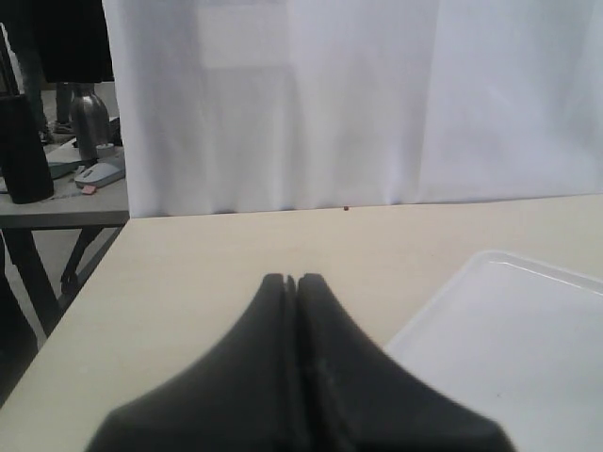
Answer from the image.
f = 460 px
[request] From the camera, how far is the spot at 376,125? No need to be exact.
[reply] about 65 centimetres
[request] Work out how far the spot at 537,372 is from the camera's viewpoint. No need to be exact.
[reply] about 38 centimetres
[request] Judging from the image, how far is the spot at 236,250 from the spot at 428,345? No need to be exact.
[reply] about 27 centimetres
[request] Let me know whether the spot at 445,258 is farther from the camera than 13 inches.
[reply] yes
